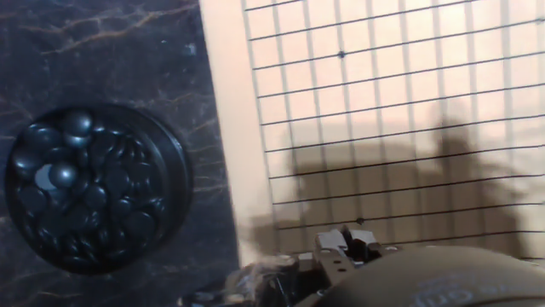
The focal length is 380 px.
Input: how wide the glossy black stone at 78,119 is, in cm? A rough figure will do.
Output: 2
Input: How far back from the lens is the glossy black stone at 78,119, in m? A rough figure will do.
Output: 0.28
